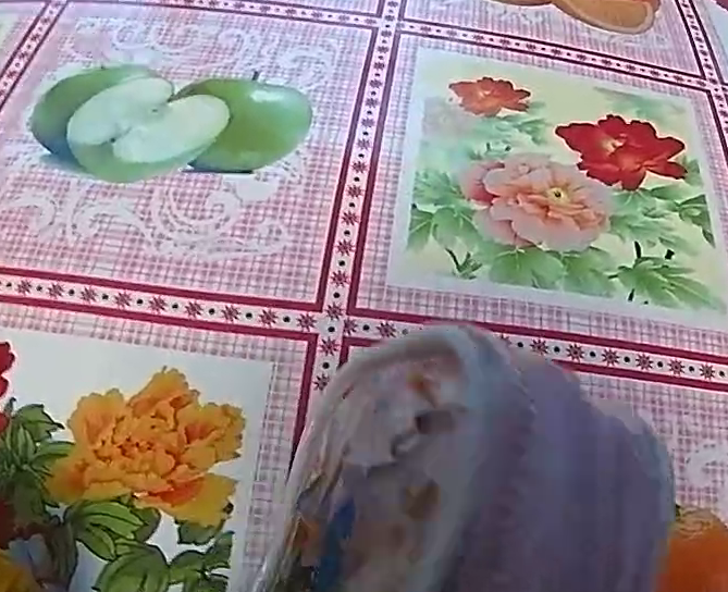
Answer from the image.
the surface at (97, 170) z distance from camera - 166 mm
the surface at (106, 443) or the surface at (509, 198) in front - The surface at (106, 443)
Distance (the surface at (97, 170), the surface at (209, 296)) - 53 mm
